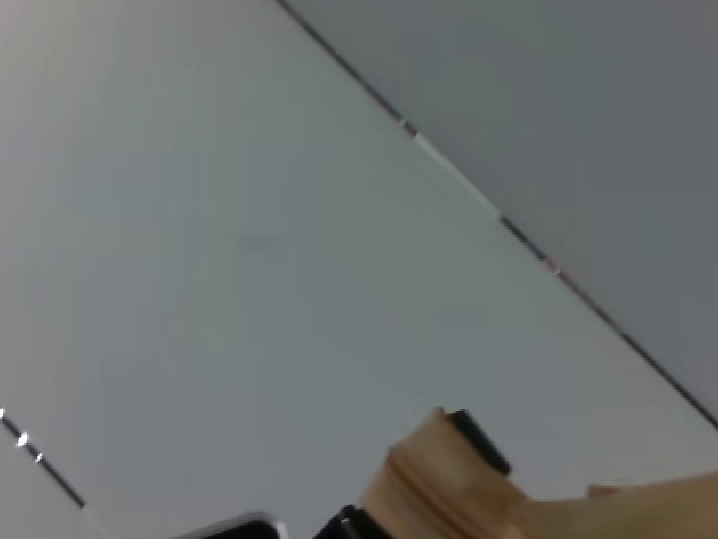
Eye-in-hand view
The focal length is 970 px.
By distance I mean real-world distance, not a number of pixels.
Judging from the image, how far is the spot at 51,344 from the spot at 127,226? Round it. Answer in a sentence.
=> The actual distance between the spot at 51,344 and the spot at 127,226 is close to 11 cm.
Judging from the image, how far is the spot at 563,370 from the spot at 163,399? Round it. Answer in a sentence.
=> The actual distance between the spot at 563,370 and the spot at 163,399 is close to 32 cm.
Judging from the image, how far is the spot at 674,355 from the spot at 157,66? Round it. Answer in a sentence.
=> The actual distance between the spot at 674,355 and the spot at 157,66 is close to 49 cm.
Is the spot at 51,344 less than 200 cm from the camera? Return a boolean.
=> True
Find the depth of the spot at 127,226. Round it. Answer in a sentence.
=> Along the camera's viewing axis, the spot at 127,226 is 78 cm out.
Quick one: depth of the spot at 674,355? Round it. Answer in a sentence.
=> The spot at 674,355 is at a depth of 78 cm.
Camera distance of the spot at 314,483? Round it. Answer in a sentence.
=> The spot at 314,483 sits 76 cm from the camera.
